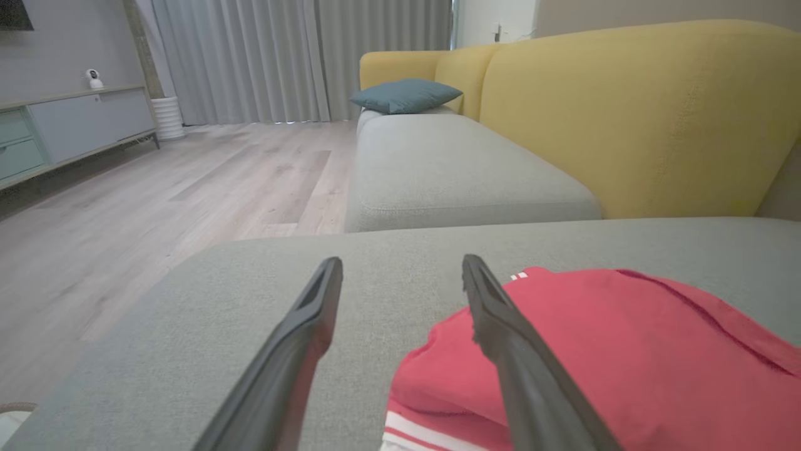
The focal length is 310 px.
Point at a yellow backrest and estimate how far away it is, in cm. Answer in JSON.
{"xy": [654, 107], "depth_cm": 56.5}
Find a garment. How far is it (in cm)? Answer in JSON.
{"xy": [685, 373], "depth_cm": 17.6}
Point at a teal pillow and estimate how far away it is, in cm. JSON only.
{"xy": [410, 96], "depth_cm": 159.9}
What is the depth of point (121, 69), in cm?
246.1
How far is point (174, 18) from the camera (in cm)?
292.5
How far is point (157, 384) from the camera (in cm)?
24.2
